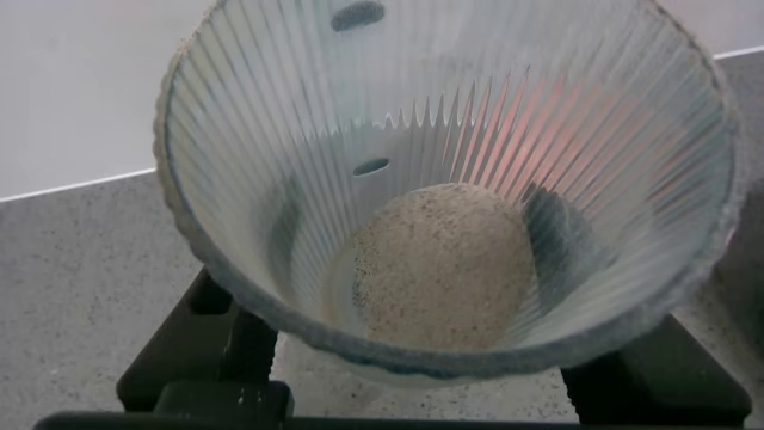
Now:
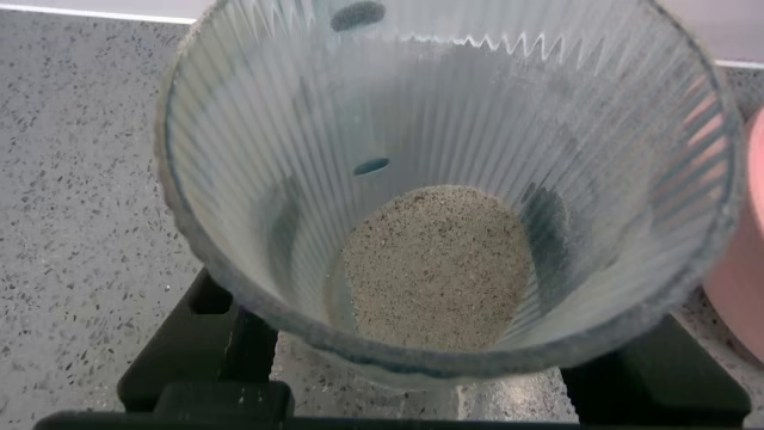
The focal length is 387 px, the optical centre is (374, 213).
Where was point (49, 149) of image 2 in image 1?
[96, 281]
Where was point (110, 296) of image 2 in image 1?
hidden
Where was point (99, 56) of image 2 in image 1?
[110, 209]
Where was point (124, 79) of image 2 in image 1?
[132, 220]
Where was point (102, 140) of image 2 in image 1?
[129, 265]
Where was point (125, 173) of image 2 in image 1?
[151, 282]
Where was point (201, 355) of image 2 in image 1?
on the gripper
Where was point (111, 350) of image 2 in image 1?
hidden
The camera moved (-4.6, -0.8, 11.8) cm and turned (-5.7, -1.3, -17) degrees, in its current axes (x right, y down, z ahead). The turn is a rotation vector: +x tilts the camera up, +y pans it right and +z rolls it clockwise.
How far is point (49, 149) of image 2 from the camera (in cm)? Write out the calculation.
Match in image 1: (96, 281)
Lens distortion: small
With the camera's turn undone = (96, 281) rotated by (5.7, 1.3, 17) degrees = (108, 161)
Parallax in x = 108 - 49 = 59 px
Pixels from centre = 108 - 374 = -266 px
Depth = (focal length * move right - pixels from centre * move ahead) / parallax = (387 * (-4.6) - (-266) * 11.8) / 59 = (-1780.2 - (-3138.8)) / 59 = 1358.6 / 59 = 23.0 cm
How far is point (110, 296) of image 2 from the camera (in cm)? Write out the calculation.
Match in image 1: hidden, so can't triangulate
Depth by eye ≈ 19.4 cm
